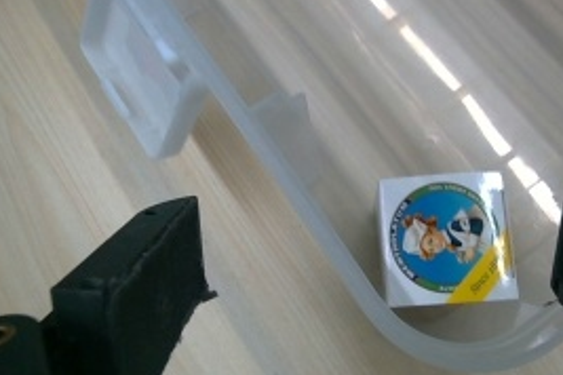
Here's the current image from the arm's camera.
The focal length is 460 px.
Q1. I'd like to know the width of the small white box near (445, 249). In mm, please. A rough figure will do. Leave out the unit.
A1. 42

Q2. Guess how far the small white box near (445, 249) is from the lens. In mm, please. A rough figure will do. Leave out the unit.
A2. 153

